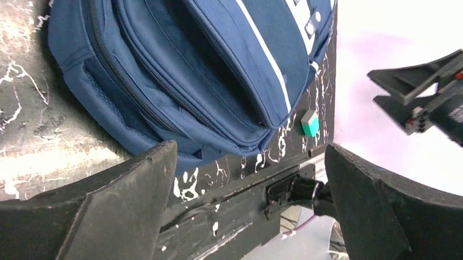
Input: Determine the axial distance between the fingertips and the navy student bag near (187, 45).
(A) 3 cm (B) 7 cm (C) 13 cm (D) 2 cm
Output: C
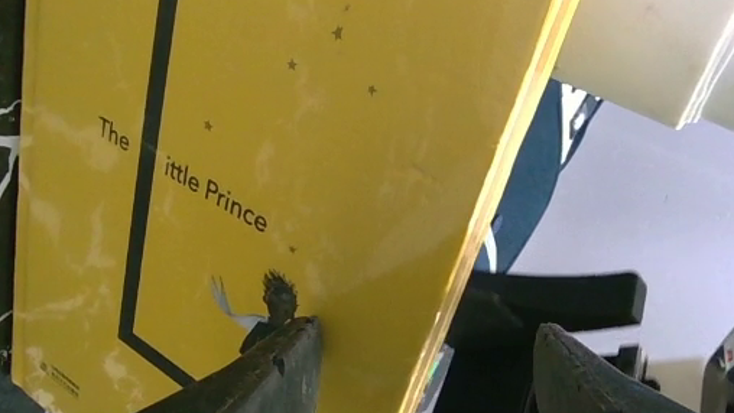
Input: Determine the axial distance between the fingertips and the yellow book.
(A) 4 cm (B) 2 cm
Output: A
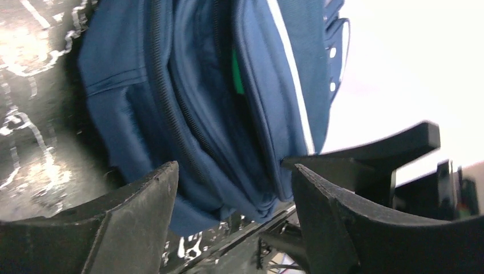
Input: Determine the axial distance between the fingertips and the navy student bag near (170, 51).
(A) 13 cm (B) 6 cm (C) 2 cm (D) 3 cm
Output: B
